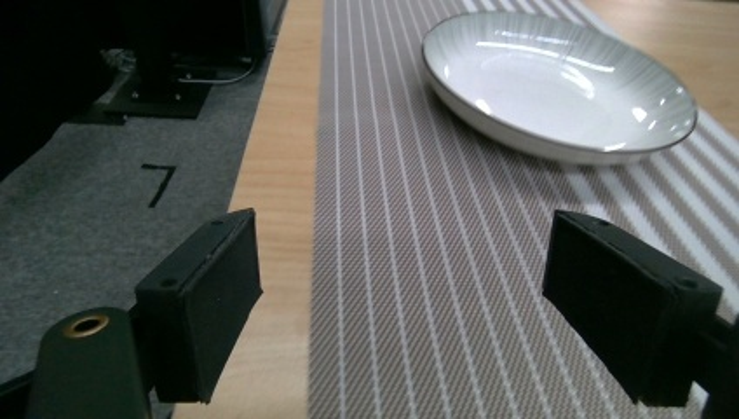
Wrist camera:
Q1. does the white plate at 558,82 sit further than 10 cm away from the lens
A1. yes

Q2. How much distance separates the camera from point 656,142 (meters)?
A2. 0.234 m

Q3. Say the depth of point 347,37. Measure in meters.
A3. 0.326 m

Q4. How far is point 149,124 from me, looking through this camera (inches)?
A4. 48.8 in

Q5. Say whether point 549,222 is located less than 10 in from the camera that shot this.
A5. yes

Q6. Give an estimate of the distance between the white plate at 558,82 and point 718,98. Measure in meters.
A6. 0.140 m

